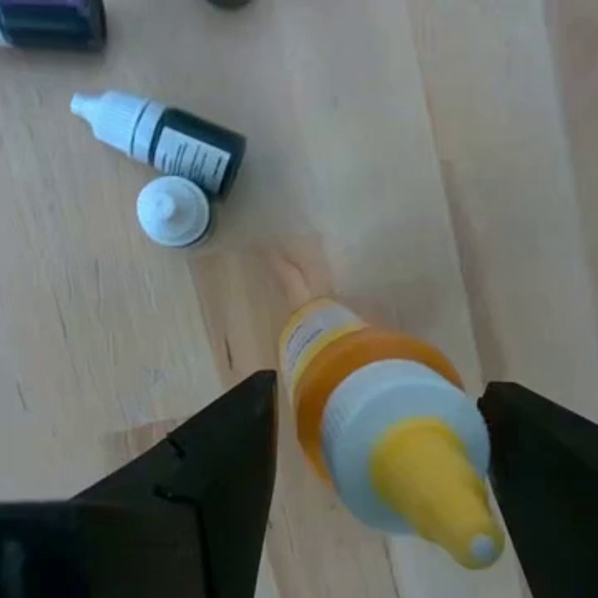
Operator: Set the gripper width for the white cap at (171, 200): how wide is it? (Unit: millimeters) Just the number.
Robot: 18
